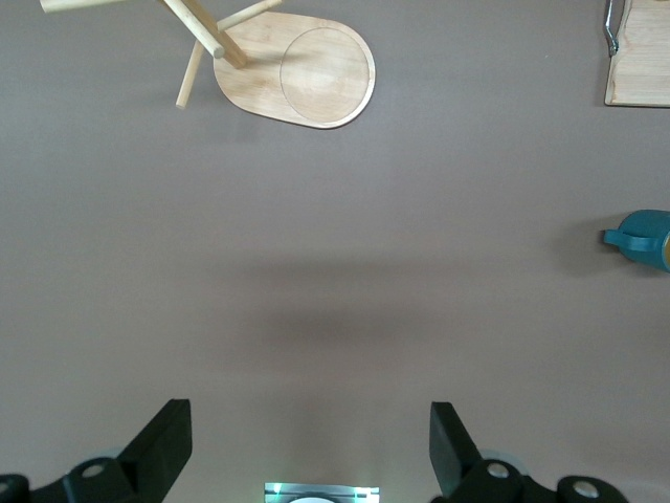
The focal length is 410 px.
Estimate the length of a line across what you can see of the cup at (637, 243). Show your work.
Actual size ≈ 7.0 cm
Edges: (637, 212), (637, 261)
Apparent size = 261 - 212 = 49 px
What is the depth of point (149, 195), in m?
0.59
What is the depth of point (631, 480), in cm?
66.4
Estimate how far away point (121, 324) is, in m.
0.63
